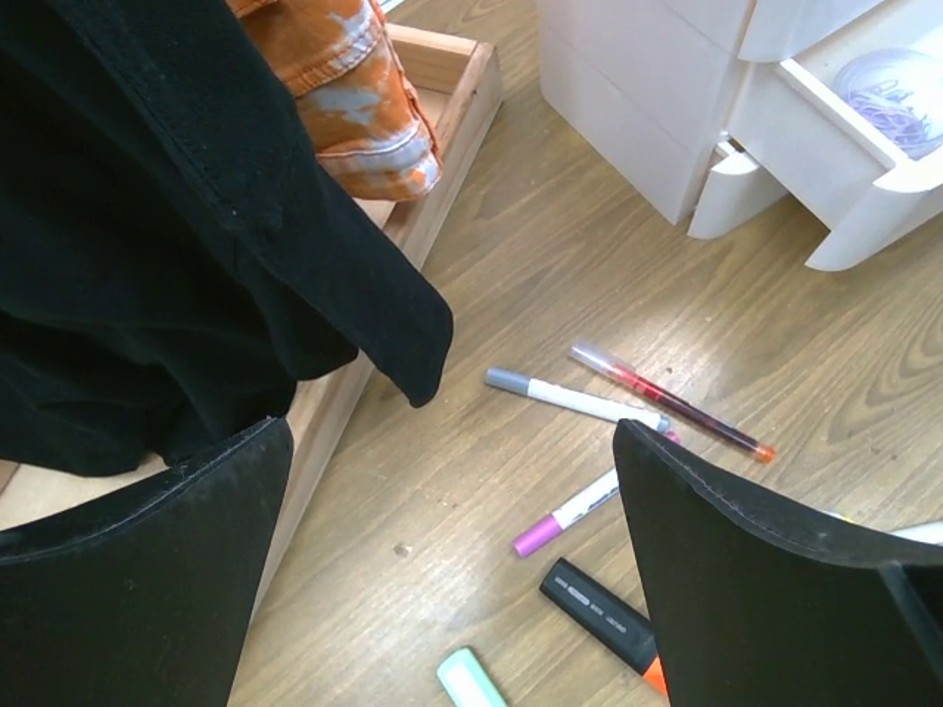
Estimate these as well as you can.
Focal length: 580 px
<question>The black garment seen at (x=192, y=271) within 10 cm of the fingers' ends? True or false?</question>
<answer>false</answer>
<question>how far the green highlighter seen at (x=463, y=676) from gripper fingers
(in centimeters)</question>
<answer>23.8 cm</answer>
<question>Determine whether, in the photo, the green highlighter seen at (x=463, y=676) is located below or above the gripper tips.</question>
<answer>below</answer>
